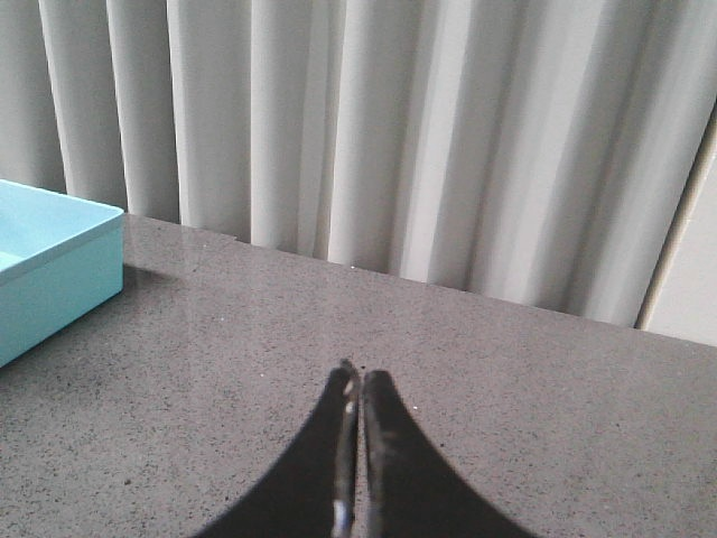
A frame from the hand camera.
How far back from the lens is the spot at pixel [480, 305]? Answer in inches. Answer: approx. 28.1 inches
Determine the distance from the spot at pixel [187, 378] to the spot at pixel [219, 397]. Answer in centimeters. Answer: approx. 4.3 centimeters
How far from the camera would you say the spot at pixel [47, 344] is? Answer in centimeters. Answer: approx. 56.1 centimeters
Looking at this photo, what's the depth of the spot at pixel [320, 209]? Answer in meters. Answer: approx. 0.789 meters
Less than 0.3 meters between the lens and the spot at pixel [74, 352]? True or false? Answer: false
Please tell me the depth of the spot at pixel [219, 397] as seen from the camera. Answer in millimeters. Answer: approx. 518 millimeters
